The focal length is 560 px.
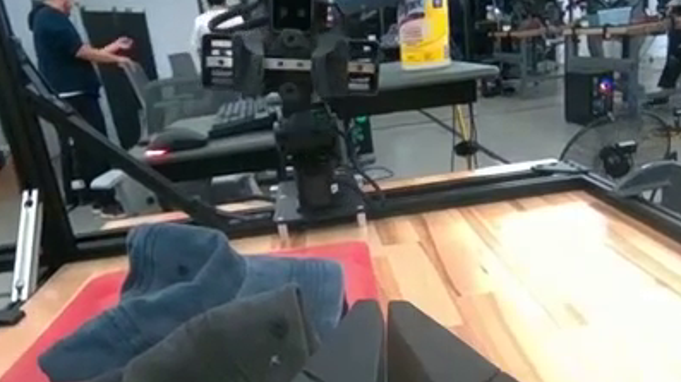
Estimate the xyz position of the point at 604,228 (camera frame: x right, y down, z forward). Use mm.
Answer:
(300, 43, 629)

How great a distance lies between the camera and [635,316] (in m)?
0.451

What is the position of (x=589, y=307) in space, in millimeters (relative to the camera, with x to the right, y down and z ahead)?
(214, 101, 473)

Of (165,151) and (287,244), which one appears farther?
(165,151)

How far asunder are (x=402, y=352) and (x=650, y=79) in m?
4.235

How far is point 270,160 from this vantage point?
3.402 feet

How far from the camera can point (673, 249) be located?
22.02 inches

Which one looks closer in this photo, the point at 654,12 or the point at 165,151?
the point at 165,151

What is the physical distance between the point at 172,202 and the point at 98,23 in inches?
130.85

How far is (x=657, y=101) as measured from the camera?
11.833 ft

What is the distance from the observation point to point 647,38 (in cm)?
369.3

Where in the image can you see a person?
[64,36]

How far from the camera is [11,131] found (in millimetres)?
725

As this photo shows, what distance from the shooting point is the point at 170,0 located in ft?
14.108

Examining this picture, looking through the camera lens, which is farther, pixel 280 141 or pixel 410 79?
pixel 410 79

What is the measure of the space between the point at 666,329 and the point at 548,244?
19.4 centimetres

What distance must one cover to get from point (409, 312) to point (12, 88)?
76.5 centimetres

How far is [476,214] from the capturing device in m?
0.729
